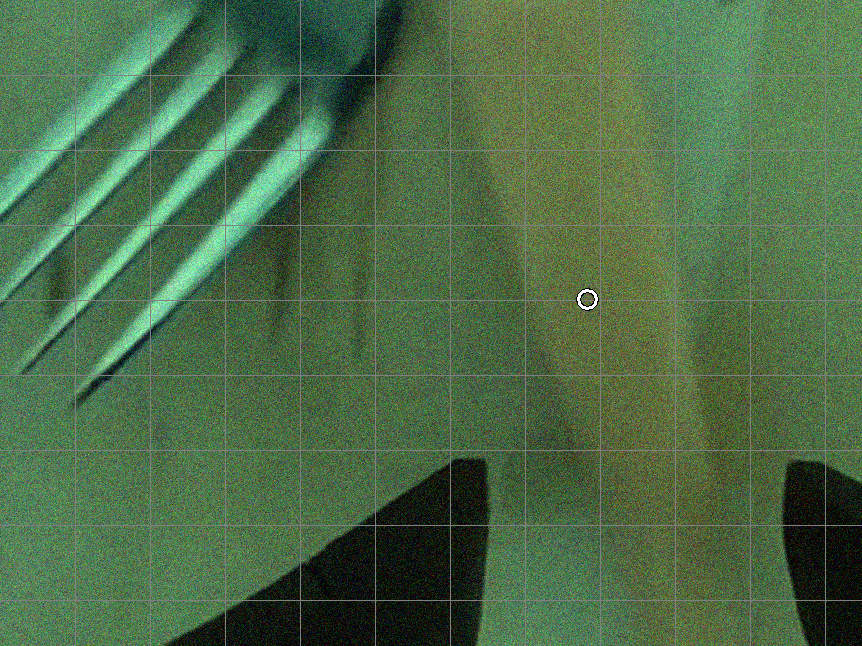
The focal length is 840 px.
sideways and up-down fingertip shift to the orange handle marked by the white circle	Left 0.2in, up 0.9in
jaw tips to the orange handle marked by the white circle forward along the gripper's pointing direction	0.4in
